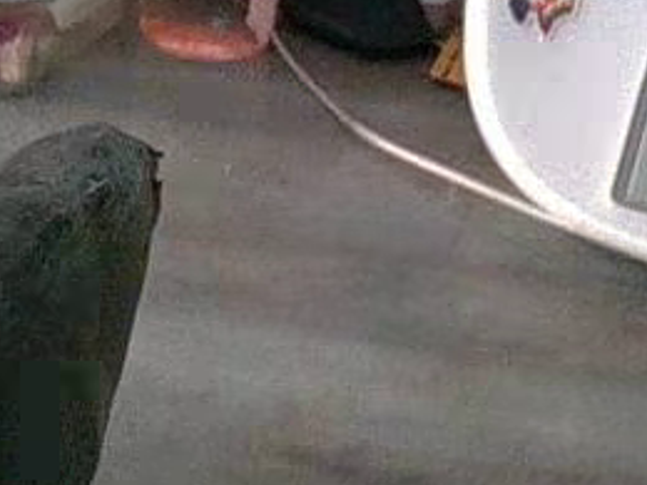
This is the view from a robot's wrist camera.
Operator: What is the depth value of point (31, 187)?
(1) 3.2 inches
(2) 4.7 inches
Robot: 1
Operator: What is the depth value of point (155, 53)?
(1) 171.6 inches
(2) 83.7 inches
(3) 19.9 inches
(4) 40.8 inches
Robot: 3
Operator: What is the depth value of point (401, 257)?
(1) 14.9 inches
(2) 2.2 inches
(3) 7.8 inches
(4) 4.1 inches
Robot: 1
Operator: What is the depth value of point (1, 108)?
(1) 16.9 inches
(2) 4.8 inches
(3) 31.6 inches
(4) 9.0 inches
Robot: 1
